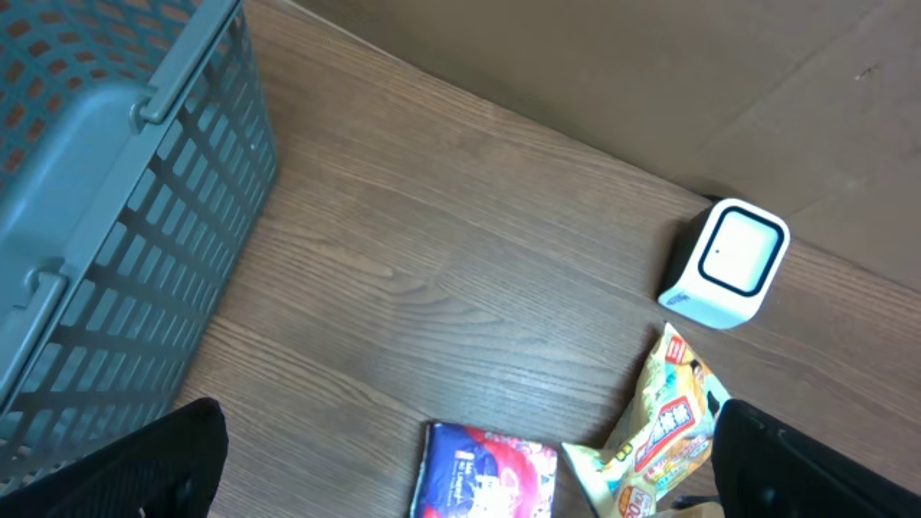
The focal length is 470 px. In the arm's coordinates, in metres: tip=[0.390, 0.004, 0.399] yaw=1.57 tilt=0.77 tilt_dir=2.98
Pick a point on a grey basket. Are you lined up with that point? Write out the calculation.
Grey basket: at (138, 141)
Spot straight below the gripper: (399, 408)
Error right in the picture ≈ -0.156 m
Error up in the picture ≈ 0.140 m
Picture right, in the arm's axes = (cos(yaw), sin(yaw)) = (cos(1.57), sin(1.57)) = (0.001, 1.000)
Picture up, in the arm's axes = (-sin(yaw), cos(yaw)) = (-1.000, 0.001)
Move = error right × picture right + error up × picture up = -0.156 × (0.001, 1.000) + 0.140 × (-1.000, 0.001) = (-0.140, -0.156) m
New position = tip + move = (0.390, 0.004) + (-0.140, -0.156) = (0.250, -0.152) m
Distance to move = √((-0.140)² + (-0.156)²) = 0.210 m
Lined up (within 0.02 m)? 0.210 ≥ 0.02, so no
